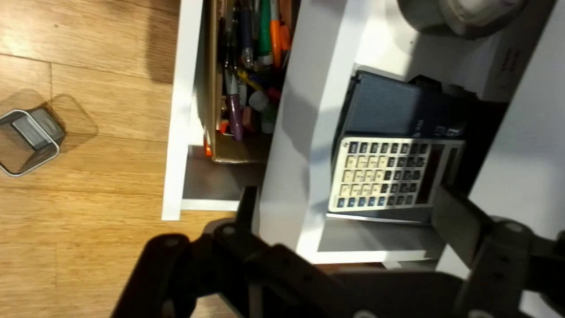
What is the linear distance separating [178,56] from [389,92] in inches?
7.11

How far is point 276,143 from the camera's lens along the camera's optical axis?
29.2 centimetres

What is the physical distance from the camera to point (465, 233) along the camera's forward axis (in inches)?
5.21

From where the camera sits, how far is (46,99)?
646 mm

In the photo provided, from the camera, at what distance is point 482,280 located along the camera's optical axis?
0.267 ft

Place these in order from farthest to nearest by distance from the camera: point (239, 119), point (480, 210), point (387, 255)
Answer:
point (239, 119)
point (387, 255)
point (480, 210)

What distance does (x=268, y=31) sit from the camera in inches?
13.88

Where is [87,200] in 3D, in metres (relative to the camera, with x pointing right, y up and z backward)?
(-0.452, -0.090, -0.742)

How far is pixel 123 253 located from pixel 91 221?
118 mm

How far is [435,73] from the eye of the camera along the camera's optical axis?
12.32 inches

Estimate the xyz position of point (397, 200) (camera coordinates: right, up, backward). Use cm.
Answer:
(10.8, -3.8, -30.8)

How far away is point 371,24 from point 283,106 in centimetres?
10.1

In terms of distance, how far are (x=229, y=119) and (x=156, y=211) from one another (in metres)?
0.545

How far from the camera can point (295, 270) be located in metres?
0.088

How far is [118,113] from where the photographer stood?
69.3 cm

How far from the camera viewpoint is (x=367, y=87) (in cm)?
26.8

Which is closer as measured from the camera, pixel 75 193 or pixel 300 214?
pixel 300 214

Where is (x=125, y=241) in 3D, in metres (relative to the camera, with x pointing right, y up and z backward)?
(-0.397, -0.202, -0.810)

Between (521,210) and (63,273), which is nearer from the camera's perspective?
(521,210)

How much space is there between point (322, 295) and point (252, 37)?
29.0cm

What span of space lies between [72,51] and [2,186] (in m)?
0.325

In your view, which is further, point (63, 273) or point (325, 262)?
point (63, 273)

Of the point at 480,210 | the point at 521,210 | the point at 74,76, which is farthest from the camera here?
the point at 74,76
